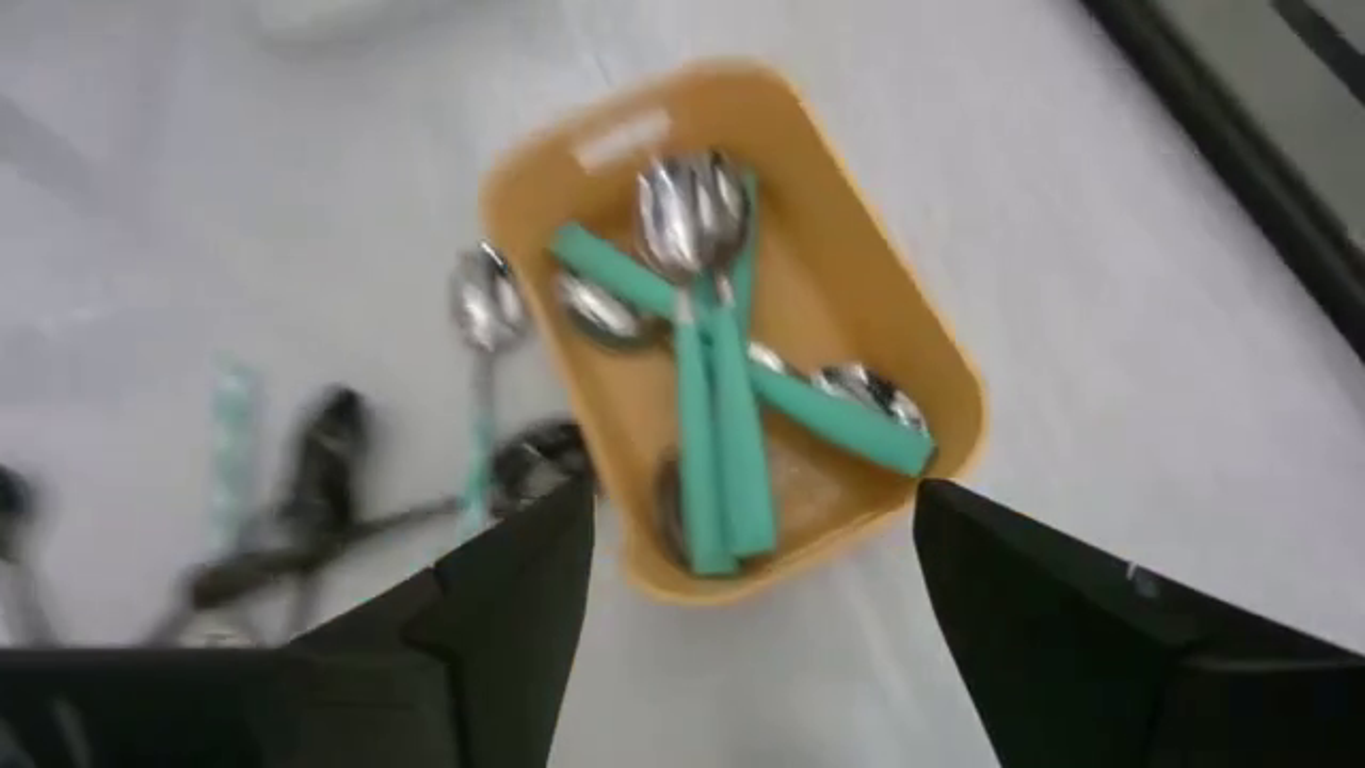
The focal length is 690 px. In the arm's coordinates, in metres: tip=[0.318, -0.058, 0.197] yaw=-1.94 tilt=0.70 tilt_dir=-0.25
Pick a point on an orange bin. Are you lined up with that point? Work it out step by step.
Orange bin: at (918, 353)
Spot straight below the gripper: (754, 570)
Error right in the picture ≈ 0.067 m
Error up in the picture ≈ 0.083 m
Picture right, in the arm's axes = (cos(yaw), sin(yaw)) = (cos(-1.94), sin(-1.94)) = (-0.361, -0.933)
Picture up, in the arm's axes = (-sin(yaw), cos(yaw)) = (0.933, -0.361)
Move = error right · picture right + error up · picture up = 0.067 · (-0.361, -0.933) + 0.083 · (0.933, -0.361) = (0.053, -0.092) m
Goal = tip + move = (0.318, -0.058) + (0.053, -0.092) = (0.371, -0.150) m
Length of the move = √(0.053² + (-0.092)²) = 0.106 m
Lined up (within 0.02 m)? 0.106 ≥ 0.02, so no
